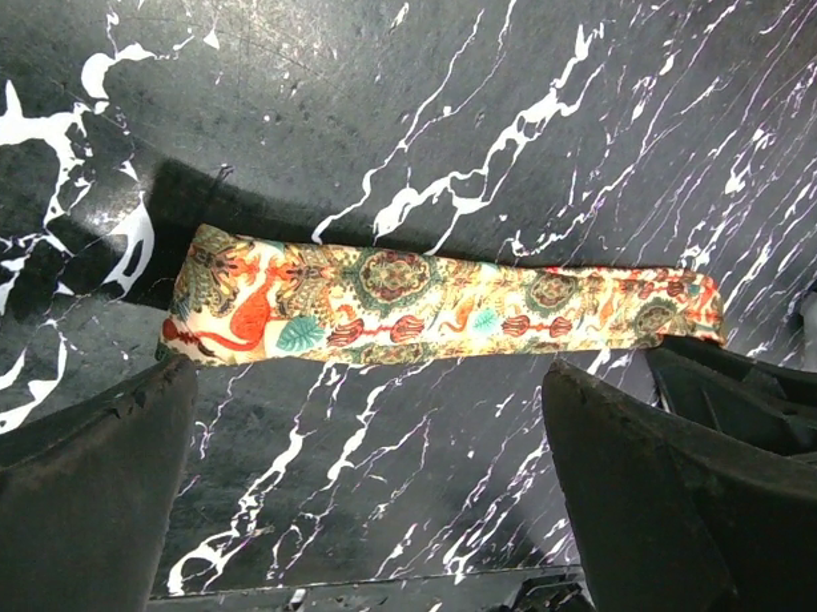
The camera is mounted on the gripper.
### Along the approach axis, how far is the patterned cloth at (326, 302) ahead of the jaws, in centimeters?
Looking down the gripper's axis, the fingertips are behind the patterned cloth at (326, 302) by 2.8cm.

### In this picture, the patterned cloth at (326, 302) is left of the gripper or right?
Relative to the end effector, the patterned cloth at (326, 302) falls on the left.

